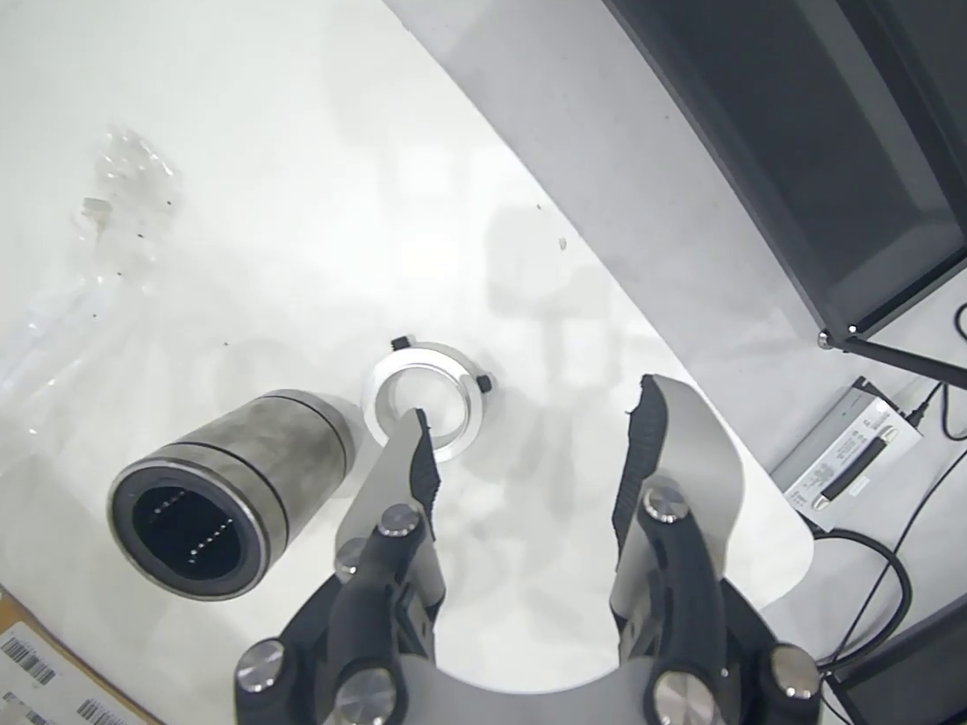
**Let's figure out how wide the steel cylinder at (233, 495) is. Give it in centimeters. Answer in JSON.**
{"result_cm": 5.0}

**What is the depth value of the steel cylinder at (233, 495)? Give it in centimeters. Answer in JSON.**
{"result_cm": 11.9}

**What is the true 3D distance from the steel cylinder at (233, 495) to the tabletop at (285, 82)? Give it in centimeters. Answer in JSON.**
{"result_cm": 14.4}

